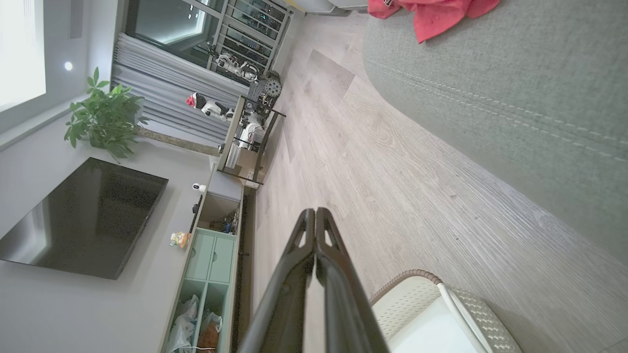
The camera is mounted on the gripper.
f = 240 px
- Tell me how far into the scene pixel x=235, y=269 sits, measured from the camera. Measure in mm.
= 1759
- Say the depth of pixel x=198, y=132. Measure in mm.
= 3660
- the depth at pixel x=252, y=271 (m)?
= 1.892
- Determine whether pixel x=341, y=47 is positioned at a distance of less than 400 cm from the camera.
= yes
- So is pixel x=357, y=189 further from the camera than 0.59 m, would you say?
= yes
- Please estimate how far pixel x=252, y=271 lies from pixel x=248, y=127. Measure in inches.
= 79.0
